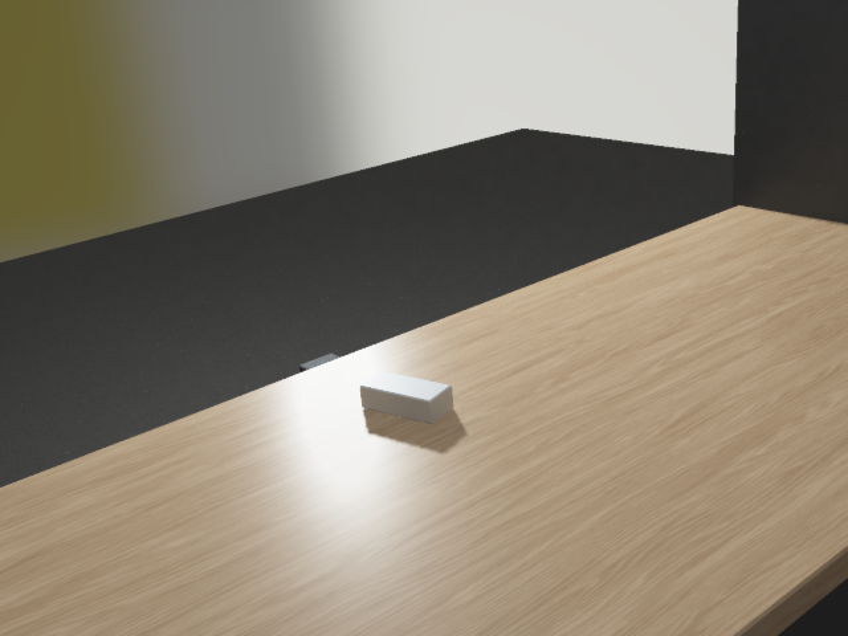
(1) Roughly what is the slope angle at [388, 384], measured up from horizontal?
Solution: 2 deg
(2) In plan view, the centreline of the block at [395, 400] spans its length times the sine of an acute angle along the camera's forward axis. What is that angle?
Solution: 34 deg
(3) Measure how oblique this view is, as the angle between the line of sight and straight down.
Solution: 69 deg
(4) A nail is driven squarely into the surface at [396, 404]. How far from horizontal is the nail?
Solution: 0 deg
